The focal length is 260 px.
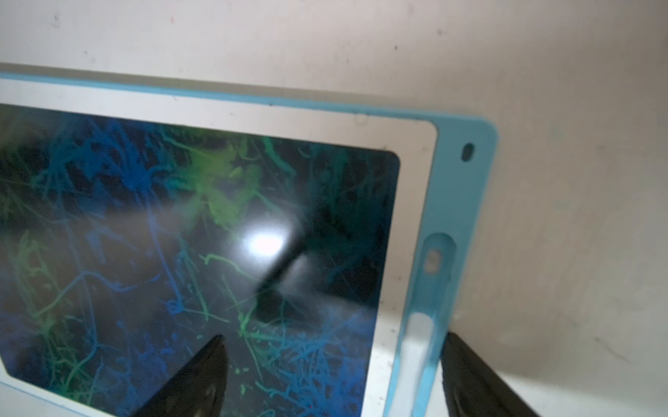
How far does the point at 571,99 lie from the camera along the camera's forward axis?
0.221 ft

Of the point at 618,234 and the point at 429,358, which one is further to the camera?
the point at 429,358

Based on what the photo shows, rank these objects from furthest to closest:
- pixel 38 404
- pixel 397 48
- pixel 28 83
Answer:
1. pixel 38 404
2. pixel 28 83
3. pixel 397 48

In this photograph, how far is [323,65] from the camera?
2.95 inches

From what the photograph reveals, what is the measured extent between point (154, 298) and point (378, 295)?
0.094 metres

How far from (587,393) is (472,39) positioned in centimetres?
11.3

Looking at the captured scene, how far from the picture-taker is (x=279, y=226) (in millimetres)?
87

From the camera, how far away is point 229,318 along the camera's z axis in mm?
103

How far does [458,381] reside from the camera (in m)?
0.088

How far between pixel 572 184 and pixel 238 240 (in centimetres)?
10.3

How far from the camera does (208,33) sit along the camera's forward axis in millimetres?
78

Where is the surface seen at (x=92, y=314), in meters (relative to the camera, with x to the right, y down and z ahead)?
(-0.113, 0.047, 0.118)

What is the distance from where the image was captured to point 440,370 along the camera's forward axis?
9.8 centimetres

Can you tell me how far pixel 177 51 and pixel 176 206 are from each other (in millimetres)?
48

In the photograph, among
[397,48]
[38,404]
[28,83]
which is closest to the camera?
[397,48]

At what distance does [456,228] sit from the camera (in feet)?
0.267

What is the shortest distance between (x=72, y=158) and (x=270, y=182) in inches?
3.18

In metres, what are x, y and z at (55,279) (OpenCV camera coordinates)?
(-0.130, 0.031, 0.116)

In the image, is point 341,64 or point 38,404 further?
point 38,404

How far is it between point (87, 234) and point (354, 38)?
12.5 centimetres

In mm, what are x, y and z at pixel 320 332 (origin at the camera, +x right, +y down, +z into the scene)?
(-5, 44, 98)

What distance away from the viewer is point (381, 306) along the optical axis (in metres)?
0.093
